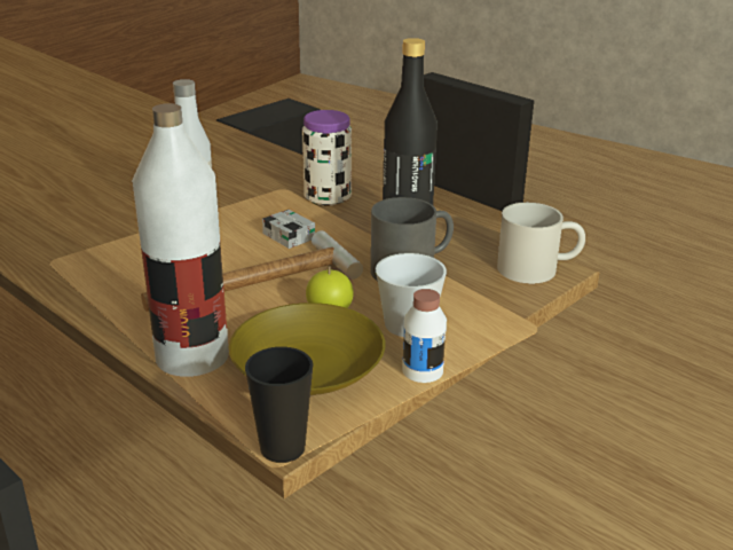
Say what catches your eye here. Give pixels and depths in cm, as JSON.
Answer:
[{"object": "bottle", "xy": [424, 337], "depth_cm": 99.9}, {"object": "hammer", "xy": [292, 266], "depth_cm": 123.2}, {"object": "mug", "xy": [533, 244], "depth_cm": 120.7}]

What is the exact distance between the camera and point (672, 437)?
2.270 m

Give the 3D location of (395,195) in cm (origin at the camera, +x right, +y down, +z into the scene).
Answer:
(4.2, -11.5, 128.1)

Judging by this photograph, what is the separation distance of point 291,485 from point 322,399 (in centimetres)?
12.6

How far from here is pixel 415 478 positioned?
6.973 feet

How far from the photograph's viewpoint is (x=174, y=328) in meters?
1.002

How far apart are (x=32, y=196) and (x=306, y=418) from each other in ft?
2.648

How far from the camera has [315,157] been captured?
55.38 inches

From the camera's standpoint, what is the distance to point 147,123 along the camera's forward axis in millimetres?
1785

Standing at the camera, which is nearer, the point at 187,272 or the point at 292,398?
the point at 292,398

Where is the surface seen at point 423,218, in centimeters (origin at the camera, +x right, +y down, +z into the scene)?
(8.0, -8.0, 125.1)

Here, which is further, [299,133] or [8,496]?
[299,133]

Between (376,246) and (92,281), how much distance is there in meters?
0.397

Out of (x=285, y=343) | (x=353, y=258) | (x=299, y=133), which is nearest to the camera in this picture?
(x=285, y=343)

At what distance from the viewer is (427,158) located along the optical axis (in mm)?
1257

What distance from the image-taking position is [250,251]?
1.308 m

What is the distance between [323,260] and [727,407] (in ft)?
5.169

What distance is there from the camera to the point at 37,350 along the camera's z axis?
257.9 centimetres
